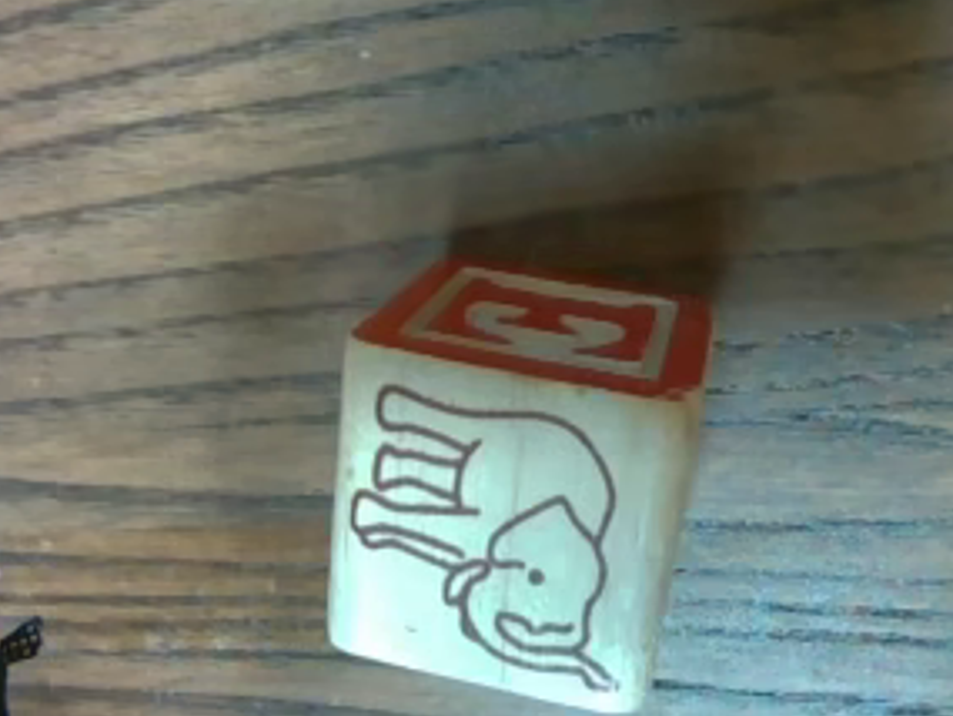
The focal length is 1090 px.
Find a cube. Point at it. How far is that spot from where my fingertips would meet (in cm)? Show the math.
Where the fingertips would meet: at (579, 702), depth ≈ 9.5 cm
Cube: at (519, 419), depth ≈ 8.9 cm
Forward = object depth - fingertip depth = 8.9 - 9.5 = -0.6 cm
Right of the fingertips ≈ -0.5 cm
Down from the fingertips ≈ -2.5 cm
Distance = √(forward² + right² + down²) = √((-0.6)² + (-0.5)² + (-2.5)²) = 2.6 cm
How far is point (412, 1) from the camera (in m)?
0.11
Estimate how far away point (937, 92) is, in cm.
10.3
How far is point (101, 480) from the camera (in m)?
0.14
